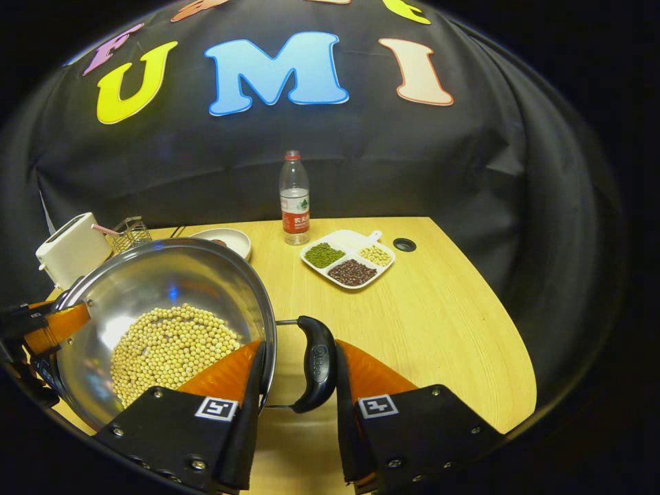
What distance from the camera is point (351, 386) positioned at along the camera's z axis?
82 millimetres

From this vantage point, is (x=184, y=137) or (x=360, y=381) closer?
(x=360, y=381)

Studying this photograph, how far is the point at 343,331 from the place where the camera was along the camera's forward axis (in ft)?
0.974

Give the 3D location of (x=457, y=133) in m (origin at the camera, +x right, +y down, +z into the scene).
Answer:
(0.375, -0.355, 0.460)

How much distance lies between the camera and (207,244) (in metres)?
0.194

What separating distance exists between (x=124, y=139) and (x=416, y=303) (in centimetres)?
88.9

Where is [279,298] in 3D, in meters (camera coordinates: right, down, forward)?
(-0.084, 0.097, 0.355)

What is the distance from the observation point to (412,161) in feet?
1.697

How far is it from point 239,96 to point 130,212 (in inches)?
21.90

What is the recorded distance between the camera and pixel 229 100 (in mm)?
392

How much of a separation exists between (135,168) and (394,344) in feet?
2.707

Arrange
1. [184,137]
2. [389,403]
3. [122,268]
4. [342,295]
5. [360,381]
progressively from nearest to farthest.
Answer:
[389,403] < [360,381] < [122,268] < [342,295] < [184,137]

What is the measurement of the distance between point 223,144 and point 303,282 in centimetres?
44.3

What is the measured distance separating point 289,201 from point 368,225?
230mm

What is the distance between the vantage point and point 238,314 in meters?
0.186

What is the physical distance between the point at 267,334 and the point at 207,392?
65 mm

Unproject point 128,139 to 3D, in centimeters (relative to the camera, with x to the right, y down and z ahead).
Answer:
(-57.5, -38.5, 36.6)

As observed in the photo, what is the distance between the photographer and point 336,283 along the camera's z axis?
1.262ft

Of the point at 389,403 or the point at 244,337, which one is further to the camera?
the point at 244,337

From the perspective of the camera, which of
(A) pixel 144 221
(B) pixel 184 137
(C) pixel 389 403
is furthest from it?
(A) pixel 144 221

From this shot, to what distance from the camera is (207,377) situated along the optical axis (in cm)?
7.7

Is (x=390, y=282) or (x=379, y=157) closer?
(x=390, y=282)

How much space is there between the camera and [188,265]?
20.2 centimetres
